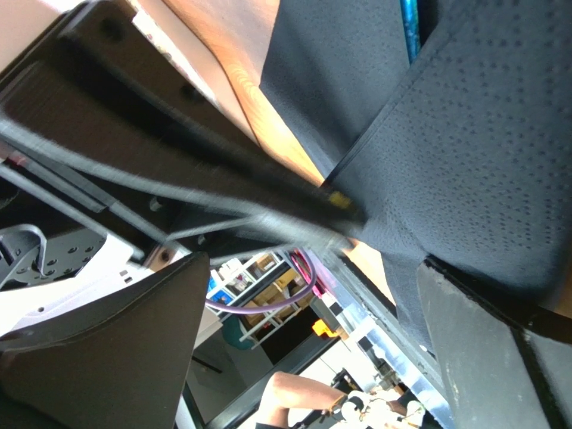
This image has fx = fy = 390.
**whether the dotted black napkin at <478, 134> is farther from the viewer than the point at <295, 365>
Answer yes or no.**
No

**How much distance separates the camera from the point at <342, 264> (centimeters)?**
41.4 cm

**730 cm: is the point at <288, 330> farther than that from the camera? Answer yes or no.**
No

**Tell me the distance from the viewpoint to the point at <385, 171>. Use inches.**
4.6 in

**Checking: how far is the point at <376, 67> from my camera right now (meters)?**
0.096 m

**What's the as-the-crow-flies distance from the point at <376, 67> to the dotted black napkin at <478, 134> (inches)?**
1.3 in

